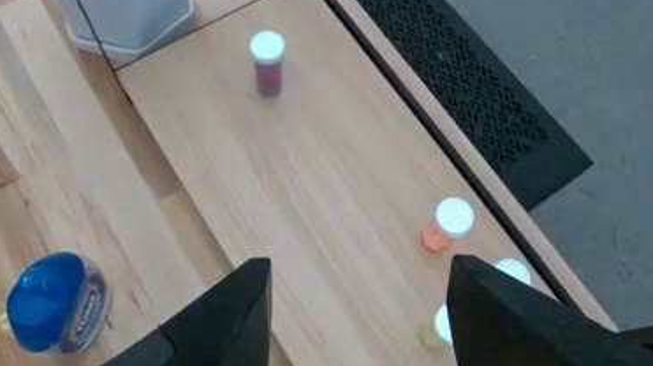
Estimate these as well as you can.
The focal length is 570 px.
Laying a cloth over one half of the frame, left or right, which half leaves the blue bottle seen at [60, 292] uncovered?
[A] left
[B] right
B
Suppose the small bottle seen at [451, 226] gets flicked horizontally so it crosses the whole picture before leaving. Does it go left or right?
[A] left
[B] right
A
Which direction, left or right as seen in the image, should the small bottle seen at [451, 226] be nudged to get it closer to the blue bottle seen at [60, 292]?
[A] left
[B] right
A
